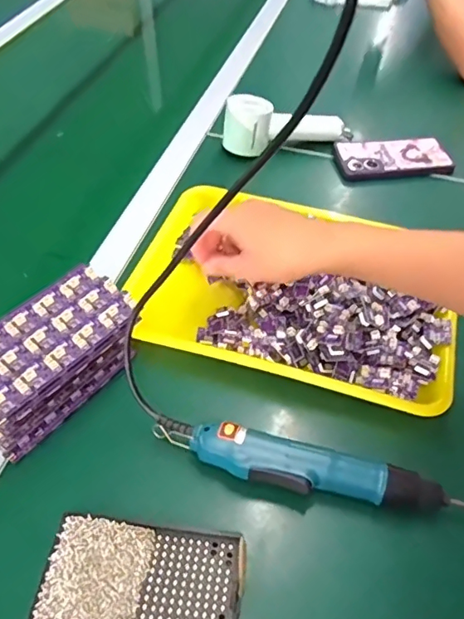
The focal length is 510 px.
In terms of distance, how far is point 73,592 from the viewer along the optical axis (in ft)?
1.128

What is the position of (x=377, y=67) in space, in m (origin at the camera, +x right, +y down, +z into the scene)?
(0.295, -0.488, 1.066)

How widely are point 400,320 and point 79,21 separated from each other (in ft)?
4.225

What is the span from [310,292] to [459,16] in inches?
25.68

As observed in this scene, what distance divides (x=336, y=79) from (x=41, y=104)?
70.3cm

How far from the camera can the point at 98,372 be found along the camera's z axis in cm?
48.1

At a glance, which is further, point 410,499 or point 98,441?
point 98,441

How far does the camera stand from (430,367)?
470 millimetres

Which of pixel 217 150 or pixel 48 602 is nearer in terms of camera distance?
pixel 48 602

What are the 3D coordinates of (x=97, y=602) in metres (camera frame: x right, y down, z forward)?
(-0.092, 0.201, 0.342)

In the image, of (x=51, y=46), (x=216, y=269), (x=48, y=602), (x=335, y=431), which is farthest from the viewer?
(x=51, y=46)

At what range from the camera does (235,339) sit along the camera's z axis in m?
0.498

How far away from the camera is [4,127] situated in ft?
3.714

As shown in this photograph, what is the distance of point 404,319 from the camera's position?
52.0 centimetres

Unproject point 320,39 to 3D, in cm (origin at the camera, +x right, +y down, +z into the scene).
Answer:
(19.6, -59.1, 116.3)

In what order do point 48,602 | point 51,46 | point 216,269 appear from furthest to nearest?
1. point 51,46
2. point 216,269
3. point 48,602

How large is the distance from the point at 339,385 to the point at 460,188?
0.411 metres

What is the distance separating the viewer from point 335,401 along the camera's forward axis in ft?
1.500

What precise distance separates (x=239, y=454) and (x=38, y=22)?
1251mm

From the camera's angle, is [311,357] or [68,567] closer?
[68,567]

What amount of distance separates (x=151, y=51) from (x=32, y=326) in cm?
141.4

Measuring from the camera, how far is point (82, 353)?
1.419ft

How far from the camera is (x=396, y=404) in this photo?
45.2cm
